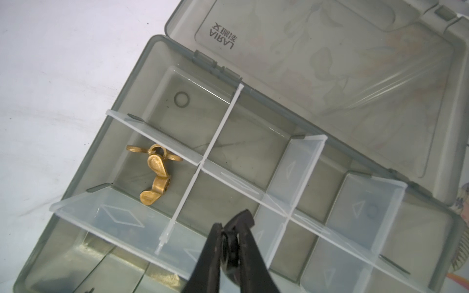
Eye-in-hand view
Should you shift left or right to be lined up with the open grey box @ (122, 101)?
left

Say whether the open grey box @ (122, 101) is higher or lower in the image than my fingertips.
higher

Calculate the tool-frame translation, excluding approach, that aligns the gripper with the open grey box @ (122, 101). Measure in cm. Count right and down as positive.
[-8.1, -5.8]

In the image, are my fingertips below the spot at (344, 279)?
no

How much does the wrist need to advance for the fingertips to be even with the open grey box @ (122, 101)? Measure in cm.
5.9

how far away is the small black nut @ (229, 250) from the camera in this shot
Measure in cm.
7.9

